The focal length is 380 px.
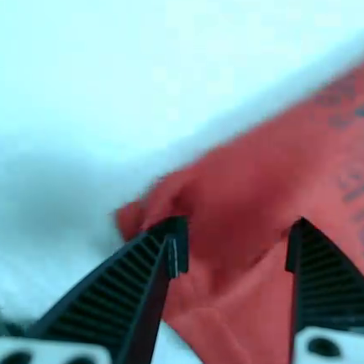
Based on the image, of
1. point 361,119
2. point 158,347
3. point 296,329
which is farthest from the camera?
point 158,347

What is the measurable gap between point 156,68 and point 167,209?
0.048m

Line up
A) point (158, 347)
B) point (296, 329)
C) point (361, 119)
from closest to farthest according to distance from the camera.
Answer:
point (296, 329), point (361, 119), point (158, 347)

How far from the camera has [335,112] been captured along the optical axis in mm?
115

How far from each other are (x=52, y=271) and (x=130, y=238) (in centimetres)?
3.2

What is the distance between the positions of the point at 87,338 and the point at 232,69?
76 millimetres

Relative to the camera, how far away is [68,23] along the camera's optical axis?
9.7cm

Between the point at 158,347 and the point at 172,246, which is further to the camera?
the point at 158,347

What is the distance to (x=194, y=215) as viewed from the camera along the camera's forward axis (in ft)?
0.442

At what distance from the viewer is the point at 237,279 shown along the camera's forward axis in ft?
0.486

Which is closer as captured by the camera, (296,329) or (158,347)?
(296,329)

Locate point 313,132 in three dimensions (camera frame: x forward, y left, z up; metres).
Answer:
(0.118, -0.041, 0.016)

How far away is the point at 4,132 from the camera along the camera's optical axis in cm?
11.2

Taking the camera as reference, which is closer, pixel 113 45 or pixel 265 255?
pixel 113 45

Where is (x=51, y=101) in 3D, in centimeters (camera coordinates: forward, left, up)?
(10.8, 3.6, 2.2)

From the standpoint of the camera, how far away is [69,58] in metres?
0.102

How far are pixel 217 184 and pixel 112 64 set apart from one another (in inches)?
2.01

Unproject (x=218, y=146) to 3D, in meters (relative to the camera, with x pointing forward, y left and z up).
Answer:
(0.119, -0.011, 0.011)

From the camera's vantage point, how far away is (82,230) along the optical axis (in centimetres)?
13.3

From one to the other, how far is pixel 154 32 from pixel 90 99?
0.085 feet

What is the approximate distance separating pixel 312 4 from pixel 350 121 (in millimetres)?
39

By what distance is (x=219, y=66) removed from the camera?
105 mm

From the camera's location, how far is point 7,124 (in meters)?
0.111
